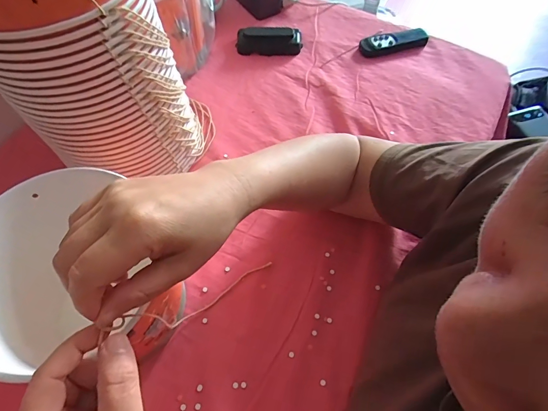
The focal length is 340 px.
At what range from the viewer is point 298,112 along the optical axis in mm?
510

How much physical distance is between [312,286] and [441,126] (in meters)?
0.307

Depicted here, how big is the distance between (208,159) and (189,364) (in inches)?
10.10

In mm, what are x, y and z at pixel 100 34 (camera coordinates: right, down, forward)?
(-133, -131, 264)

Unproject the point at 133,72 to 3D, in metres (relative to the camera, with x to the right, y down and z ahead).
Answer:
(-0.125, -0.118, 0.305)

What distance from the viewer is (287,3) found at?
64.5 centimetres

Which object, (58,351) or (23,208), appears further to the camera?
(23,208)

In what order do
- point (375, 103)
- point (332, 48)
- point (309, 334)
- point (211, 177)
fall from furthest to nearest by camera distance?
point (332, 48)
point (375, 103)
point (309, 334)
point (211, 177)

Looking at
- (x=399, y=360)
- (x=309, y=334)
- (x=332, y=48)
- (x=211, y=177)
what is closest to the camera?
(x=211, y=177)

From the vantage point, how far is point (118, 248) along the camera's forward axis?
0.177 metres

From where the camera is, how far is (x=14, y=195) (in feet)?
0.970

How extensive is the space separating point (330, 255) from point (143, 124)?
247 mm

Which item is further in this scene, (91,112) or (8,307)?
(91,112)

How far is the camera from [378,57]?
1.883ft

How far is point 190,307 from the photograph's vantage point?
0.367m

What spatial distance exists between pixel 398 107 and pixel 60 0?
1.391ft

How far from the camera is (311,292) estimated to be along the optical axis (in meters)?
0.375

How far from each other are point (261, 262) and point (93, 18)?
0.274 metres

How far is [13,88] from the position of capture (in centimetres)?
30.5

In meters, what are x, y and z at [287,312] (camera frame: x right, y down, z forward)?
(0.015, 0.114, 0.366)

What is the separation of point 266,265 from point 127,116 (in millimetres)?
213

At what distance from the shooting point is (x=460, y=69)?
21.85 inches
